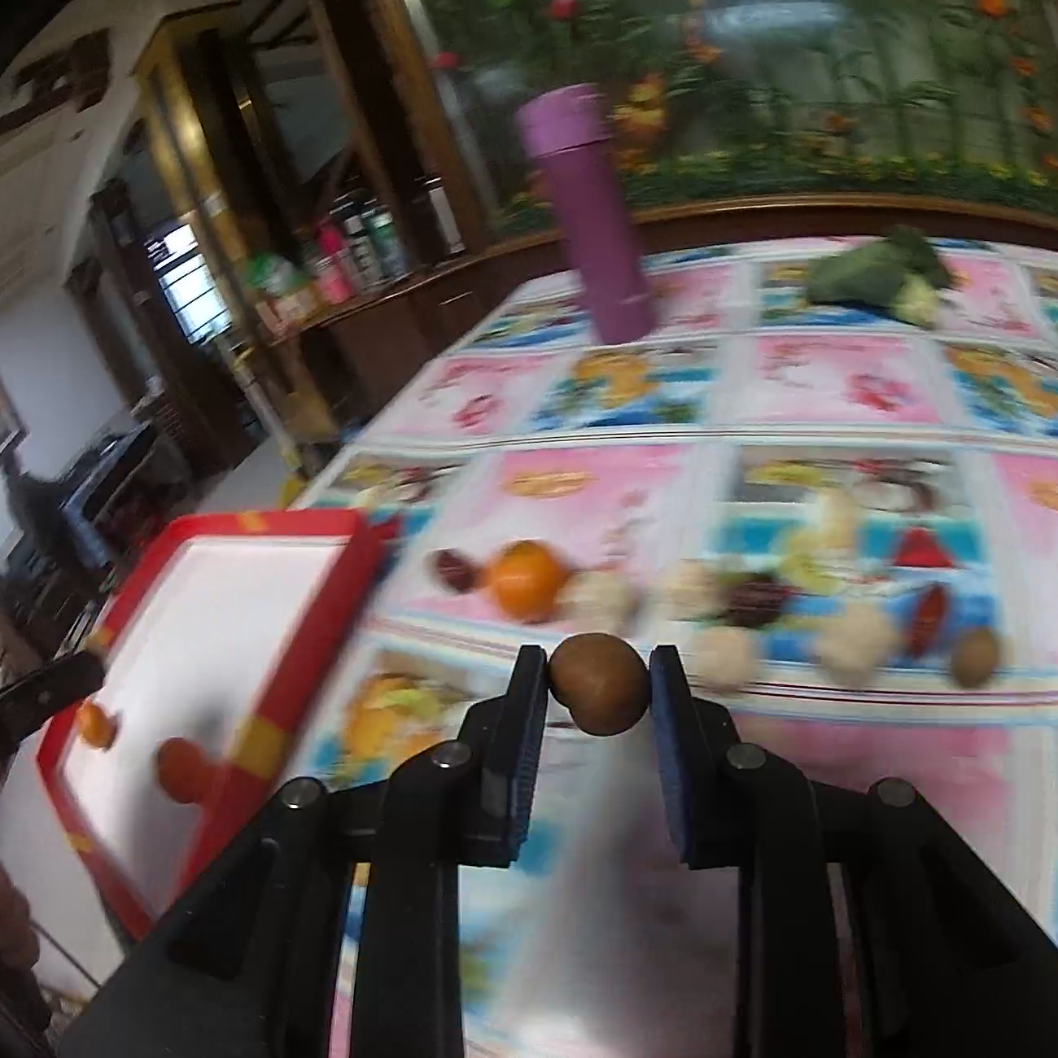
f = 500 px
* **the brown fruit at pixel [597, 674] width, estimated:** 22 mm
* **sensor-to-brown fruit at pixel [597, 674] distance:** 112 mm
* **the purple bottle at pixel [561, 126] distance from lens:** 276 mm
